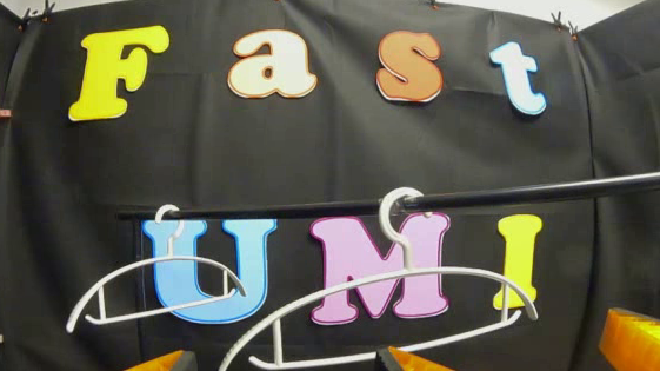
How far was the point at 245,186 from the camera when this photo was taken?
35.71 inches

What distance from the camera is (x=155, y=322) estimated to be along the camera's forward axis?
2.625 ft

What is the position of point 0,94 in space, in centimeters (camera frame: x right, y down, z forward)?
(-97.9, -31.5, 77.5)

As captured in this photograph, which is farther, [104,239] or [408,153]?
[408,153]

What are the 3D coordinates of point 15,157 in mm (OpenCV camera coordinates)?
(-878, -90, 785)

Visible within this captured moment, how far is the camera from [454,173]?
99.2cm

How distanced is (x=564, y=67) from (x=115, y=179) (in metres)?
1.494

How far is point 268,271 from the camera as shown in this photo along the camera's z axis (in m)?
0.869

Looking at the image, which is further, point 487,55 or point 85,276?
point 487,55

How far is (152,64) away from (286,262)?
0.716 metres

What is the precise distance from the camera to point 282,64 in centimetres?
98.4

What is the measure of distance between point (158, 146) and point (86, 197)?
0.814ft

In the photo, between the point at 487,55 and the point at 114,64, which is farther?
the point at 487,55

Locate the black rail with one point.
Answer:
(593, 186)

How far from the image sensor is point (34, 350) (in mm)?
694

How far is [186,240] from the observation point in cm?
84.6

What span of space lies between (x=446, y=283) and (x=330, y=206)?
63.1cm

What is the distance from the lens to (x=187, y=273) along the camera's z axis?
834mm
